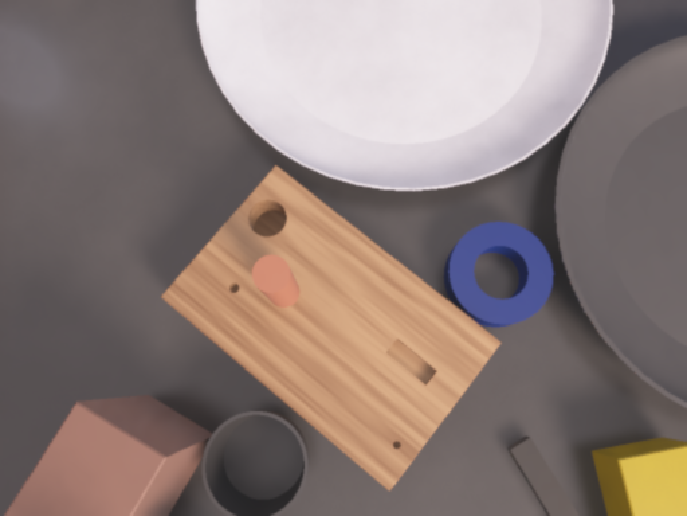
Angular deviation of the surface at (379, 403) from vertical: 90 degrees
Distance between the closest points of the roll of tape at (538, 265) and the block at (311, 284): 0.5 centimetres
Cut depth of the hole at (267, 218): 2.3 centimetres
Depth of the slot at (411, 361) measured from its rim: 0.6 centimetres
